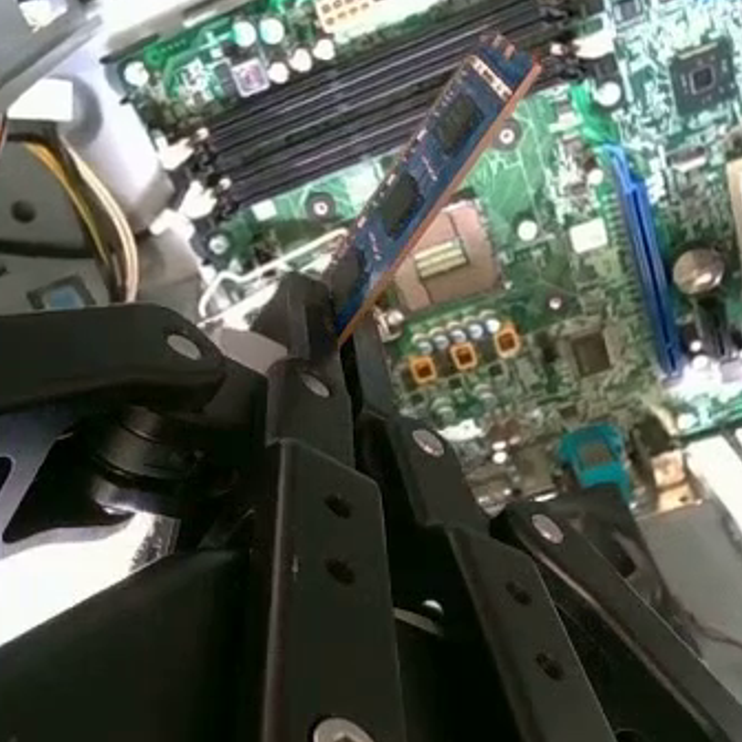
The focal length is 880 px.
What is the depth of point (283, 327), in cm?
14.0
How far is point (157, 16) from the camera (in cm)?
31.6
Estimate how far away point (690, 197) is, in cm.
33.7
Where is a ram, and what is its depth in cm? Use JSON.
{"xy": [444, 160], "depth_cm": 13.4}
